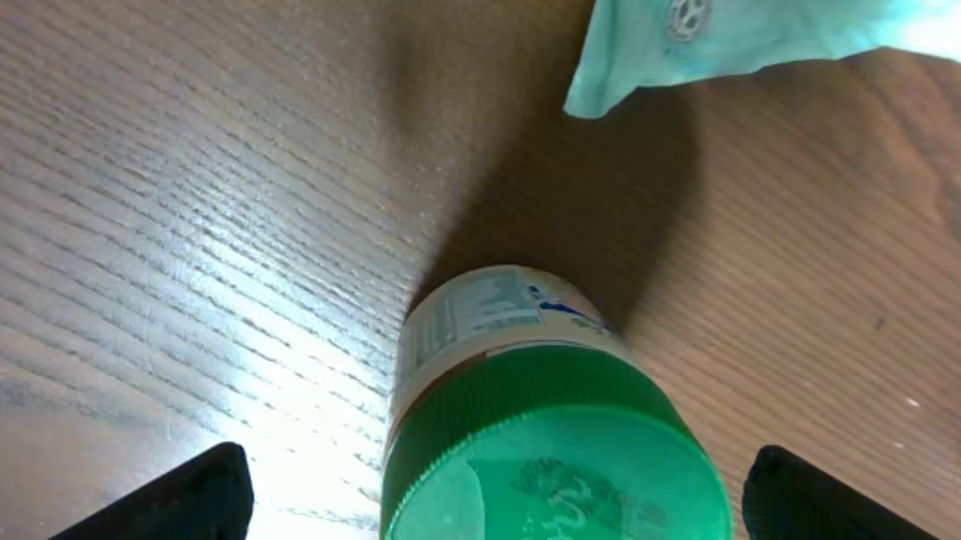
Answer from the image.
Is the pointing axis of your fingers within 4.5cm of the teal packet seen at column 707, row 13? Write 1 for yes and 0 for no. 0
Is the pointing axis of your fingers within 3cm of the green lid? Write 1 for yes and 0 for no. 1
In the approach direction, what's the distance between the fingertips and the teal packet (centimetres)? Along the tool axis, the teal packet sits beyond the tool tip by 7.4cm.
